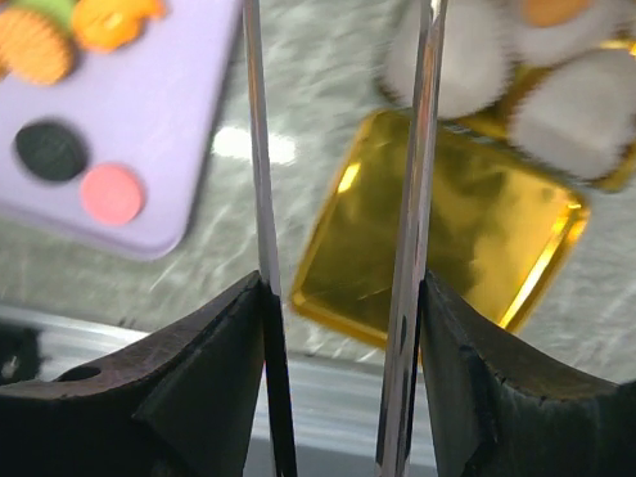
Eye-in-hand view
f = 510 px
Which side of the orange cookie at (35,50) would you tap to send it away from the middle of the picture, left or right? right
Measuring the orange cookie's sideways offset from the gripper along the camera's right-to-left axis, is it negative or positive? positive
